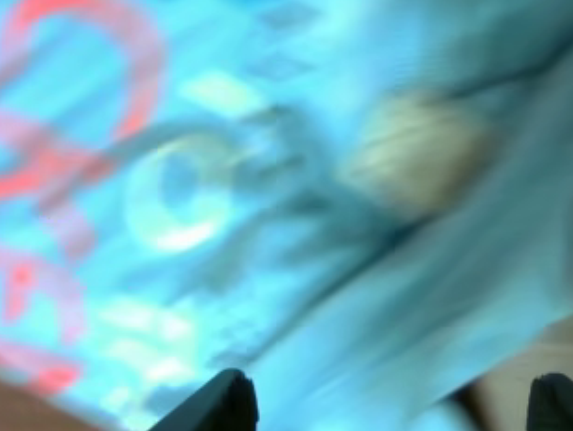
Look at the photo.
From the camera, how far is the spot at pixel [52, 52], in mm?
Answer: 240 mm
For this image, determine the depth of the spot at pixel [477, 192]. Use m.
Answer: 0.190 m
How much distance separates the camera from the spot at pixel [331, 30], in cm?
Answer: 18.7 cm
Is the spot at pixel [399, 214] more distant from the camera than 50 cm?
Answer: no
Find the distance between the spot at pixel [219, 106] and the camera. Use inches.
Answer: 8.5 in
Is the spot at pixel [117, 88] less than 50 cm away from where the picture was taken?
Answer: yes
